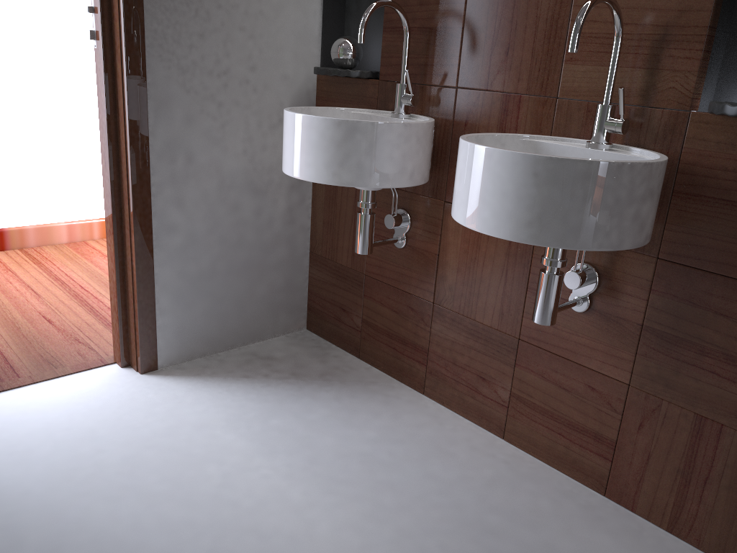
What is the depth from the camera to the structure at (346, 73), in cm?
207.7
